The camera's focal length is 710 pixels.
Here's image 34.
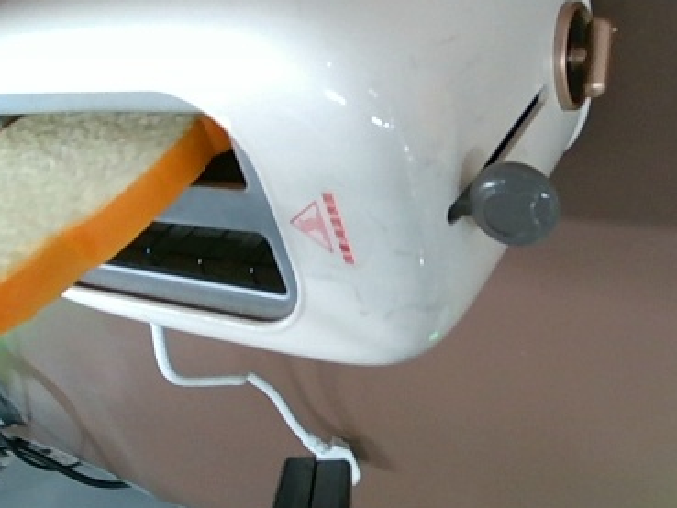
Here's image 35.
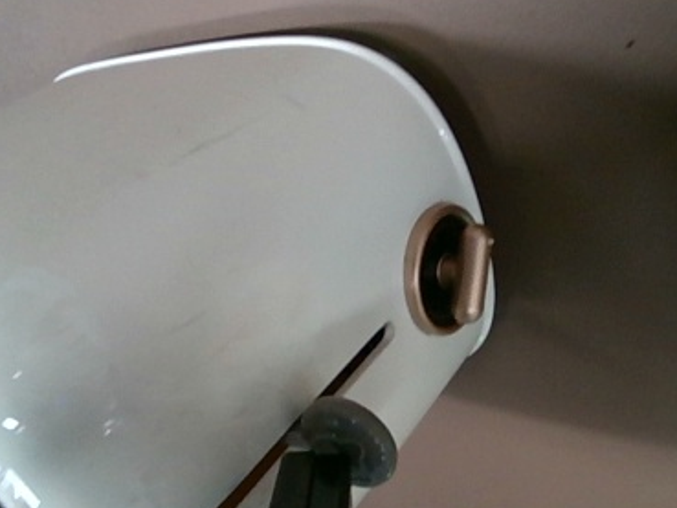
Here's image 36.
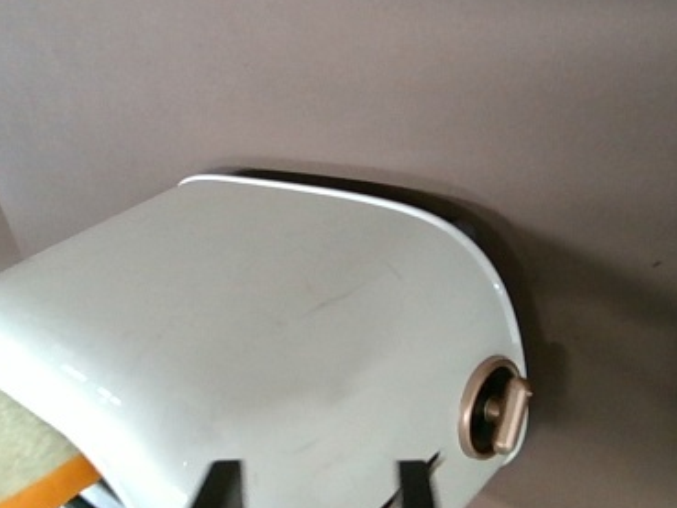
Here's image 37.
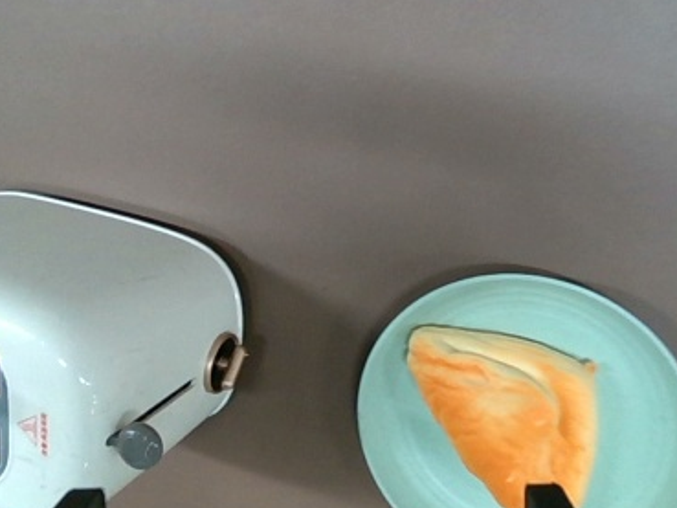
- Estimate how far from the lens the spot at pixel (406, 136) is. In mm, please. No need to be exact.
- The spot at pixel (406, 136) sits about 418 mm away.
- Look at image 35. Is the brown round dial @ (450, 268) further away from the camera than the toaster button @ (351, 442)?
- Yes.
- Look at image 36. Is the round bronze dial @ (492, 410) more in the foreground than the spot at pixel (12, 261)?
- Yes.
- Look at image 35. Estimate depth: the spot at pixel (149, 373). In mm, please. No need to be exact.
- I'd say 143 mm.
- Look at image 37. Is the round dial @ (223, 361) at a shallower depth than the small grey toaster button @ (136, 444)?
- No.
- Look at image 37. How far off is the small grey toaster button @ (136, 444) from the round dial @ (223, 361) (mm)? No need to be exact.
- Best guess: 105 mm.
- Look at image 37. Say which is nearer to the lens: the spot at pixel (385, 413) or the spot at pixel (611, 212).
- The spot at pixel (611, 212) is the nearer one.
